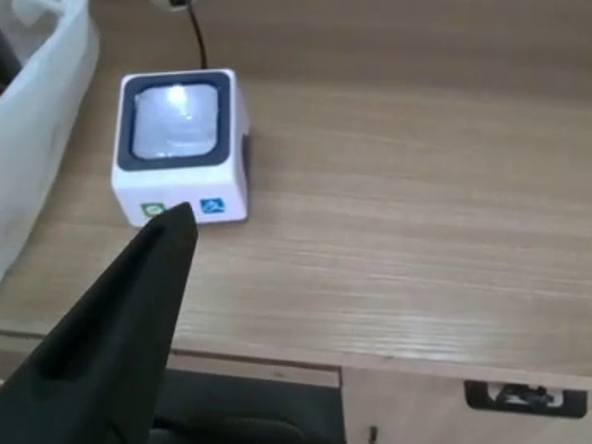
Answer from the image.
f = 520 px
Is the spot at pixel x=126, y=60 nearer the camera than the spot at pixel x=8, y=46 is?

No.

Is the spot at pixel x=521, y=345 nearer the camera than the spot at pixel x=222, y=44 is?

Yes.

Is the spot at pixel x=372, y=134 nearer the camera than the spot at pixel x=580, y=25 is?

Yes.

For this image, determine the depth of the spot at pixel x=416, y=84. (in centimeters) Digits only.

47.7

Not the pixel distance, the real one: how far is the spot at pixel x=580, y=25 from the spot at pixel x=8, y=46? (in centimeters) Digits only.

52.5

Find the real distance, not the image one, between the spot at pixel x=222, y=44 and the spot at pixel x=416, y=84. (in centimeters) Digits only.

19.0

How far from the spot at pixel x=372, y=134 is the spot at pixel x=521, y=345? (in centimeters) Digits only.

21.2

